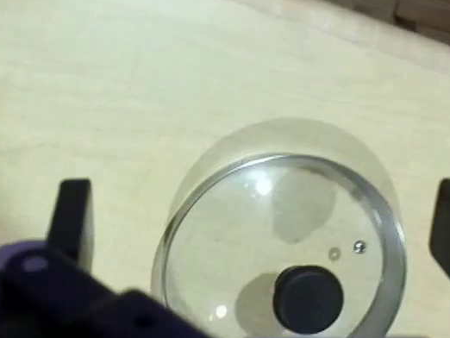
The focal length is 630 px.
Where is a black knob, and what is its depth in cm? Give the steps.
Location: (307, 299)
Opposite edges: (272, 300), (343, 300)
Size in the image = 343 - 272 = 71 px
True size: about 5.3 cm
Depth = focal length * true size / size in the image = 630 * 5.3 / 71 = 47.0 cm
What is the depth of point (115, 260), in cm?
52.8
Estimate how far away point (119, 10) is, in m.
0.506
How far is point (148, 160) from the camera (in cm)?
52.1
